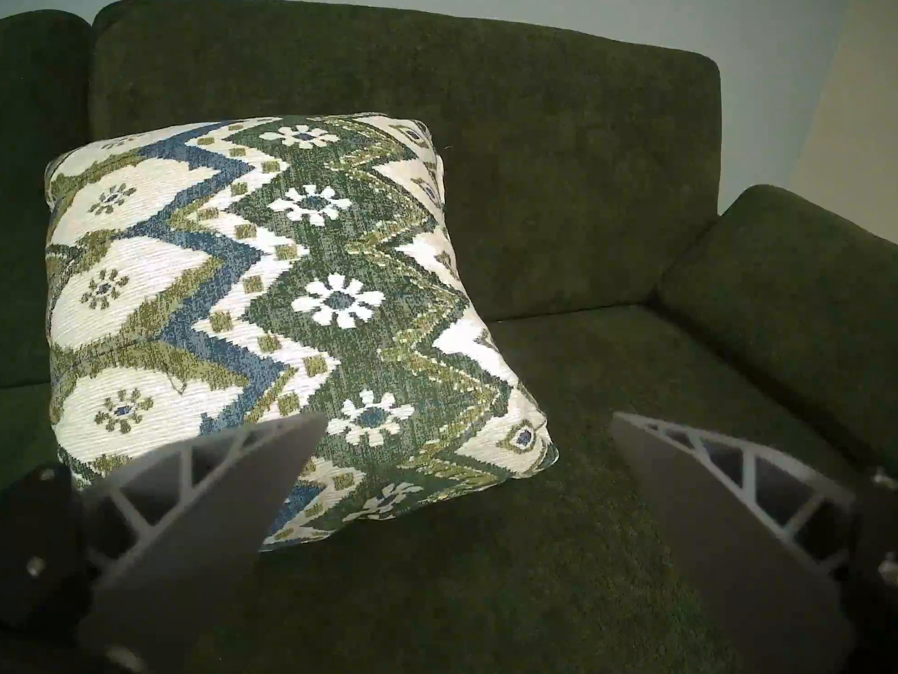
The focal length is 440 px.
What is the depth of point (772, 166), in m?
1.440
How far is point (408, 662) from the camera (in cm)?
28.7
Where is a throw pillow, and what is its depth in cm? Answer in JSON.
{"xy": [290, 313], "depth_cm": 29.2}
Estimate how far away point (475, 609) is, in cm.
32.6
